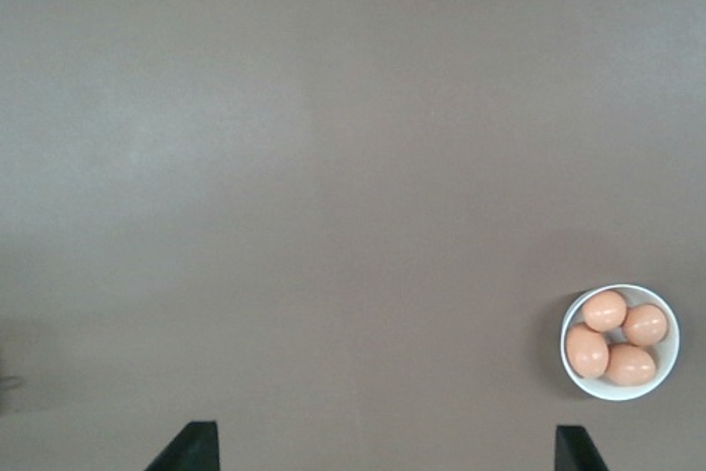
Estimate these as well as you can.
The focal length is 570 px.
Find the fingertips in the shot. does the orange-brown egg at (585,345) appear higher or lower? higher
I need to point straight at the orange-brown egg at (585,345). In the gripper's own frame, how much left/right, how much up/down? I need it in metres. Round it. 0.17 to the right, then 0.10 down
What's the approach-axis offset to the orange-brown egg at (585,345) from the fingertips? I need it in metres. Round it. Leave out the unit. 0.39
